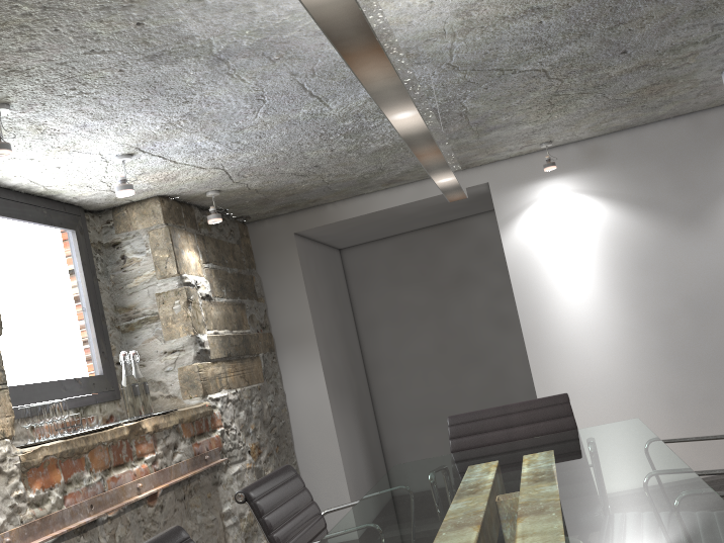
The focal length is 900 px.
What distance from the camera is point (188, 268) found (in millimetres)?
4657

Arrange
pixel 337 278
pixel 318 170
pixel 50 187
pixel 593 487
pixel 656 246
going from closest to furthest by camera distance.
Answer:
1. pixel 593 487
2. pixel 50 187
3. pixel 318 170
4. pixel 656 246
5. pixel 337 278

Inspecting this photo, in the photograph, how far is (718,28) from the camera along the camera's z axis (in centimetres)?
374

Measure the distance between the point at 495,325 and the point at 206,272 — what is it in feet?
9.06

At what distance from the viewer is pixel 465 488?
8.16ft

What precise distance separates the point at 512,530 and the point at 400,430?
5200 millimetres

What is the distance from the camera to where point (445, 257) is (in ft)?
23.0

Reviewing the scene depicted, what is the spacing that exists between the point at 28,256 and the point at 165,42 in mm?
1660

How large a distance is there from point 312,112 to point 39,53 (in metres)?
1.35

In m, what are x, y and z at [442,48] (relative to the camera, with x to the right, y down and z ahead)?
(0.29, -0.80, 3.23)

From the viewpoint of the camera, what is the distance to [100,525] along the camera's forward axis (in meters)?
3.20

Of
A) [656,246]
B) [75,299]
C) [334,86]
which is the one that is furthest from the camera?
[656,246]

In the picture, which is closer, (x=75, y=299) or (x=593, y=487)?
(x=593, y=487)

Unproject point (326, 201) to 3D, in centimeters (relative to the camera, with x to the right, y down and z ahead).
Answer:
(-23, -44, 575)

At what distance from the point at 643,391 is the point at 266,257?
99.0 inches

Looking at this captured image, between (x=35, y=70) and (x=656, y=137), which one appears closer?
(x=35, y=70)

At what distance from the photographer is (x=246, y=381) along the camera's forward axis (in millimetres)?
5122

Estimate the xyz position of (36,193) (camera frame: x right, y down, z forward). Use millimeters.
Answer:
(-1451, -346, 4043)

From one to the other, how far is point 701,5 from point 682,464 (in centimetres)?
197

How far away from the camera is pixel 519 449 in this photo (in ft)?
9.97

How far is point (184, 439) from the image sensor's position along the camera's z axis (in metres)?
4.07

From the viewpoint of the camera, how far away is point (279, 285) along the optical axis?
5.84 metres
